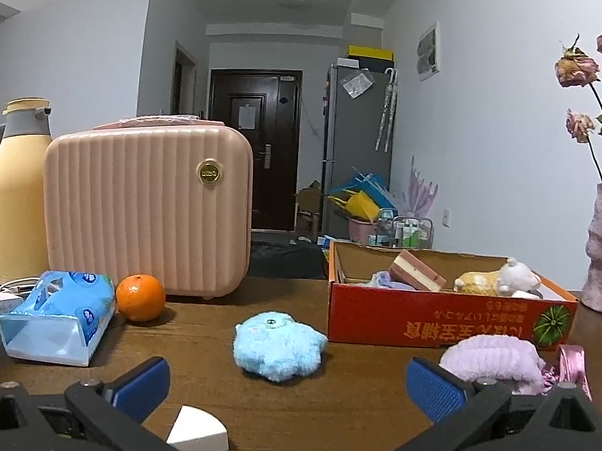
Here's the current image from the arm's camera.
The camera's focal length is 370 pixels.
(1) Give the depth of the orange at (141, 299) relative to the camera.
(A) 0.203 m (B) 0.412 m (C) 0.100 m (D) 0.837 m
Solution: B
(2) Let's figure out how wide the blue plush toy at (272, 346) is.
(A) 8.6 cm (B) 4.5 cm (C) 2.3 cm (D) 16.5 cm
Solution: A
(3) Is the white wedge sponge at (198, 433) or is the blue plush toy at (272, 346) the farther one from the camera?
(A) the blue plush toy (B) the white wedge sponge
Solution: A
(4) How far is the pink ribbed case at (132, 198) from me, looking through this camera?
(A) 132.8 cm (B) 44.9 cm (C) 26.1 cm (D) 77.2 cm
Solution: B
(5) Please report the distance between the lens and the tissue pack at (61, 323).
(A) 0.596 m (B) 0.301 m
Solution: B
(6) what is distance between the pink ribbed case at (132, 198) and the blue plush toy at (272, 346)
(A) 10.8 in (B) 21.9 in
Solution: A
